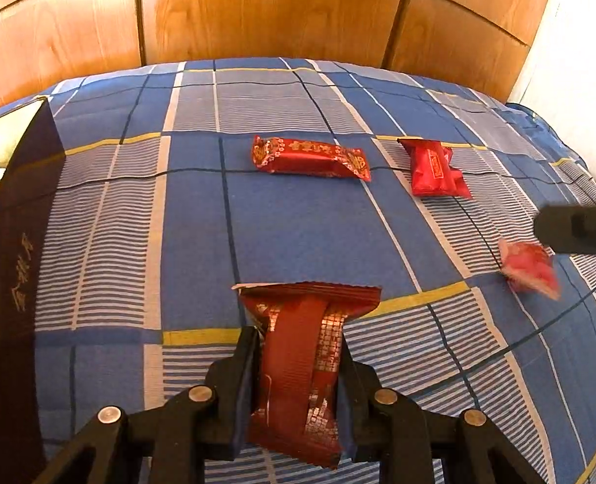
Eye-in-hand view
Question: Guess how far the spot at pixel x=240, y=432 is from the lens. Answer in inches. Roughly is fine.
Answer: 3 in

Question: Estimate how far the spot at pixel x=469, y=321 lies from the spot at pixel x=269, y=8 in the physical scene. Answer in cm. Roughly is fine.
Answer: 44 cm

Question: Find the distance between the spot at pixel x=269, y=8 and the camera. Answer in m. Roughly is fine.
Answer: 0.33 m

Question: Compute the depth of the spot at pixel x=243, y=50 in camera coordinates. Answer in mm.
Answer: 374 mm

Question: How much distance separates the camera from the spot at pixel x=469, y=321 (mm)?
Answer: 142 mm

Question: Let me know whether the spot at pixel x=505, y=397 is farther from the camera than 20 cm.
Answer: no

